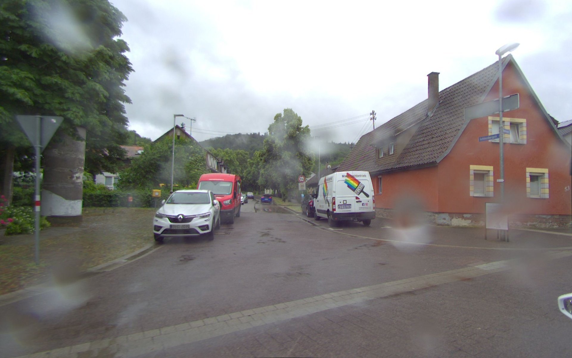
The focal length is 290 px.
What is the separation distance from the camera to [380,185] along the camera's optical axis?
1898 centimetres

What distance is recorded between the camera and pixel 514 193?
14199 millimetres

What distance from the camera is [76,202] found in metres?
12.2

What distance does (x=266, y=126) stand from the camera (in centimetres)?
4945

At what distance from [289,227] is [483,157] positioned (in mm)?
9842

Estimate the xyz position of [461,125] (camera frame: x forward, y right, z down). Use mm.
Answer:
(13697, 8100, -2488)

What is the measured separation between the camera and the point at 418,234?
34.6 ft

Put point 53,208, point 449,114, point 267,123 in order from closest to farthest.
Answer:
1. point 53,208
2. point 449,114
3. point 267,123

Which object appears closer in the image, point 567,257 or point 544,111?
point 567,257

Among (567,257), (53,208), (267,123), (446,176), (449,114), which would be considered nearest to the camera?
(567,257)

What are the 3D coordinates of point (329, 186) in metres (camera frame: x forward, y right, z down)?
(13.61, 1.90, 0.25)

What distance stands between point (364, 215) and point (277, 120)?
3703 centimetres

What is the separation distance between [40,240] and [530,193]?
19858 millimetres

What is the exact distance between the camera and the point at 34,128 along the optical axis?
5808mm

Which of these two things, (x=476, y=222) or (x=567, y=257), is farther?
(x=476, y=222)

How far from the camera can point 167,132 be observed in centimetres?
3622

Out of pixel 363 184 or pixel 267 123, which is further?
pixel 267 123

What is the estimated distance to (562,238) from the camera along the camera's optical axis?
10067mm

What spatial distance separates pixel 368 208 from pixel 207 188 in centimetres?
725

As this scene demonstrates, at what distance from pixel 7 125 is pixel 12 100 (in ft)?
3.08

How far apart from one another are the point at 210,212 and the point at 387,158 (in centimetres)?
1348

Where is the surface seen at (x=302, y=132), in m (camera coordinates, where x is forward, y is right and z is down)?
(45.64, 2.19, -7.33)

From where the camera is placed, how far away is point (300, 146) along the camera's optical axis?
45.6 metres
